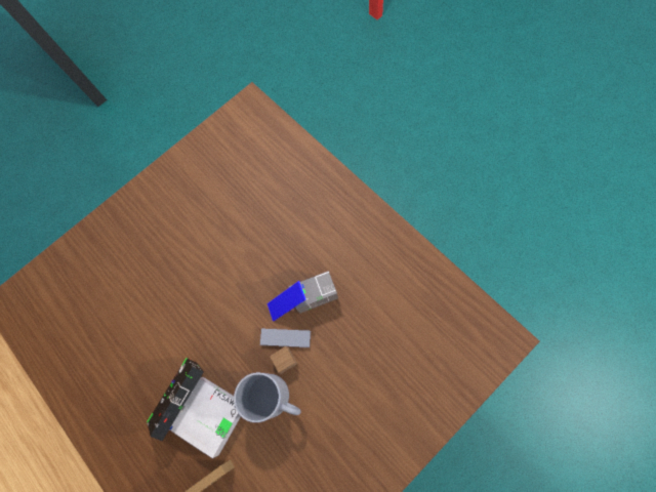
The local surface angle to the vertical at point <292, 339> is 90 deg.
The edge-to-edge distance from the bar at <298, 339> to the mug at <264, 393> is 0.057 meters.
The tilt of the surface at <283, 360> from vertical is 90 deg.
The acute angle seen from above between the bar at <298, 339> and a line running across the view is 3 deg.
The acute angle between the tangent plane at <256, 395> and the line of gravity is 90 deg.
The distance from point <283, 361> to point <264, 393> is 0.081 meters.
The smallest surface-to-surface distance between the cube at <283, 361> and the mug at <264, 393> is 0.008 meters.
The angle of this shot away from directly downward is 18 deg.
